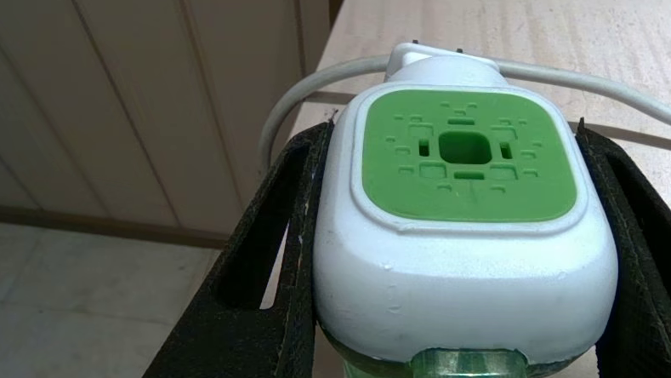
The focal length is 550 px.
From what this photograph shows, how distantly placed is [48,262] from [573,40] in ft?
3.359

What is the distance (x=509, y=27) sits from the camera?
25.0cm

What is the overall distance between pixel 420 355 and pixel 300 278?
0.023 m

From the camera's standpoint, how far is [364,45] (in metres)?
0.243

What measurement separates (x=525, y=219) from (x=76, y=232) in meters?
1.109

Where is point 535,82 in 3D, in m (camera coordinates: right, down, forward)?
(0.083, -0.044, 0.220)

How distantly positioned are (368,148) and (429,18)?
0.581 ft

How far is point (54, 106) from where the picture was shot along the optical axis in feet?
2.608

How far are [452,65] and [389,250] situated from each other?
0.175 feet

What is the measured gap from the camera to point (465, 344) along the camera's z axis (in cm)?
8.7

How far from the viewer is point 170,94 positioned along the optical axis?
724 millimetres

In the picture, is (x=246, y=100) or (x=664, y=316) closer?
(x=664, y=316)

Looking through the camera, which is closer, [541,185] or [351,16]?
[541,185]

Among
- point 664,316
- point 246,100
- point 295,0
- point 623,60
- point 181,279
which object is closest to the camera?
point 664,316

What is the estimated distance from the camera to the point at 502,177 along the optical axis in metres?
0.092

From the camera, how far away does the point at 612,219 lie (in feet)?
0.308

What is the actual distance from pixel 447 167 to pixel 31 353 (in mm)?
1032

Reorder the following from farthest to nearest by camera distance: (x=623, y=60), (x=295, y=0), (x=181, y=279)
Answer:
(x=181, y=279)
(x=295, y=0)
(x=623, y=60)

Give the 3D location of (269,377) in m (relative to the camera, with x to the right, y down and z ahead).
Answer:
(-0.008, 0.025, 0.076)

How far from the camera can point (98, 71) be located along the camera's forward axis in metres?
0.714

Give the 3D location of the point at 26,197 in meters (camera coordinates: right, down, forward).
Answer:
(-0.531, 0.012, 1.035)

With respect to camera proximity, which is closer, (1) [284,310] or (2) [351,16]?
(1) [284,310]

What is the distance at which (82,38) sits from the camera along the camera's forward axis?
26.41 inches
